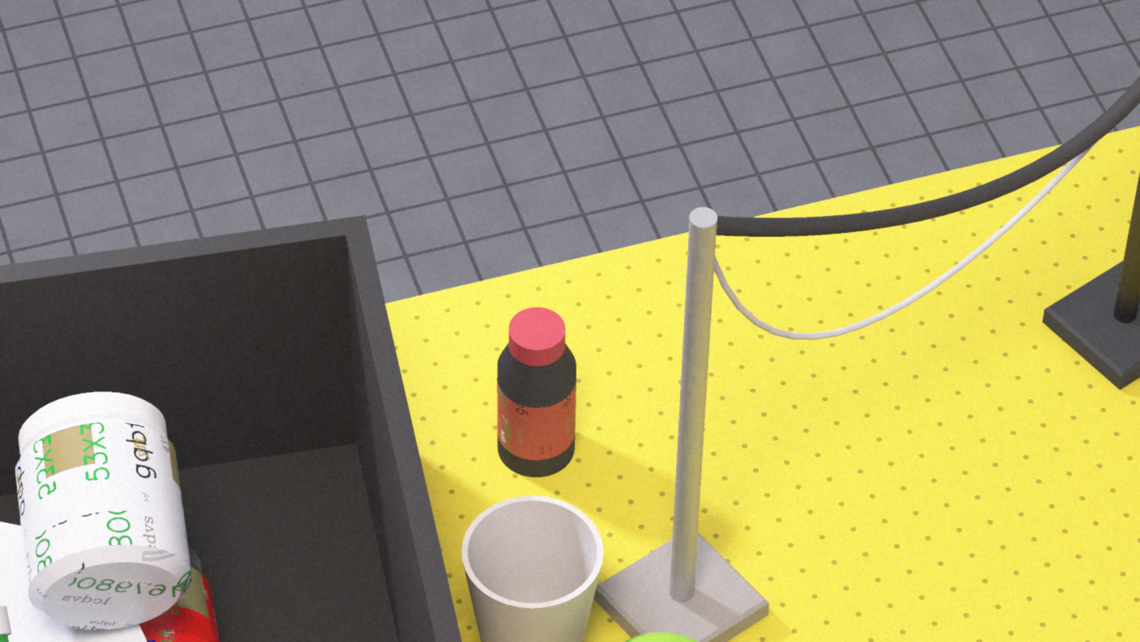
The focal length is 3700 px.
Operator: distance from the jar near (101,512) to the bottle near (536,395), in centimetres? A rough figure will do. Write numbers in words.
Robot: Twenty-nine centimetres
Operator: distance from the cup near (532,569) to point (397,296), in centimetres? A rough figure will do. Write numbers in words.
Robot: One hundred twenty-seven centimetres
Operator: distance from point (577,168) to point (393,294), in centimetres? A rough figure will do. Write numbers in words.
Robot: Twenty-two centimetres
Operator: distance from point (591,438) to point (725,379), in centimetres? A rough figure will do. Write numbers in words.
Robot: Nine centimetres
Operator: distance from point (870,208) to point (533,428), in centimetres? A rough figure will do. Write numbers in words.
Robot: Twenty-eight centimetres
